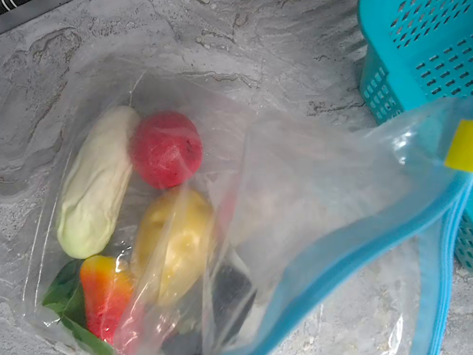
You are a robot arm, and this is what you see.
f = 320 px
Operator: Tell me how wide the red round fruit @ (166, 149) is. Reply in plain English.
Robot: Probably around 61 mm.
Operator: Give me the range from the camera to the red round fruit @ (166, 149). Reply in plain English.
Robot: Roughly 265 mm.
